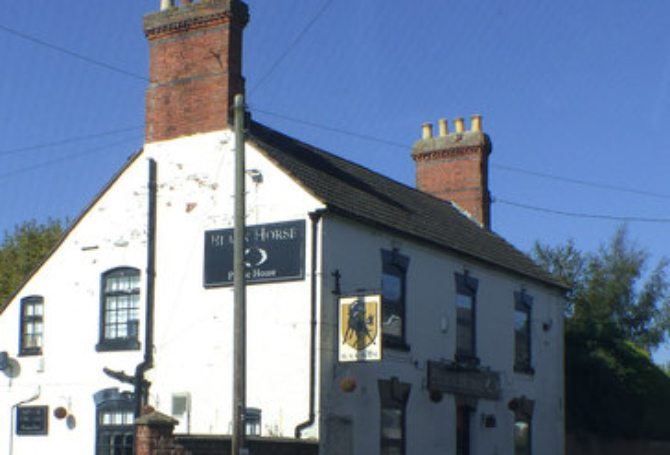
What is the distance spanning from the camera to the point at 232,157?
948 inches

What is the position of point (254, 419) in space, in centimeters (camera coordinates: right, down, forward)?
(-174, 418, 2283)

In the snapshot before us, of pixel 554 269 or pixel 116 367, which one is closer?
pixel 116 367

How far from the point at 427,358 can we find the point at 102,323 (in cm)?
808

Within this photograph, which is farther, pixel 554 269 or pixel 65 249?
pixel 554 269

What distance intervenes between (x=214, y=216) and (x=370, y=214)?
3.65m

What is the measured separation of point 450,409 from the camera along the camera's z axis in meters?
26.9

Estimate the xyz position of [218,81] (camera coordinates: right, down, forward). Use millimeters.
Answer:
(-2701, -3363, 24596)

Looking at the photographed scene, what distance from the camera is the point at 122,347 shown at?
25.3 m

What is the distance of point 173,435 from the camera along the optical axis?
18342 millimetres

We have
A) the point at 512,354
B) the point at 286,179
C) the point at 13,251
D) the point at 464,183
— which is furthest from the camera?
the point at 13,251

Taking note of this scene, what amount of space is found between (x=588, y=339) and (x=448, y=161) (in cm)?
889

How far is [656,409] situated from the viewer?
43500 mm

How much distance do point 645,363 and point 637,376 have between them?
2.43 metres

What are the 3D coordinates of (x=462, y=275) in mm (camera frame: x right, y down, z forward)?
(3452, 1291, 28171)

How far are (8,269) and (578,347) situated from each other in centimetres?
3179

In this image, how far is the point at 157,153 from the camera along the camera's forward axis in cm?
2563

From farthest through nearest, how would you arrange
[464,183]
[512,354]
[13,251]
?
[13,251]
[464,183]
[512,354]

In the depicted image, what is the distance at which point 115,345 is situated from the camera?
83.5ft

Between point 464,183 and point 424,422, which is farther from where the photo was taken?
point 464,183

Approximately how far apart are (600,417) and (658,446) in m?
8.81

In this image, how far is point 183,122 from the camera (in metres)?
25.2

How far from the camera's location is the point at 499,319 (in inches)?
1183
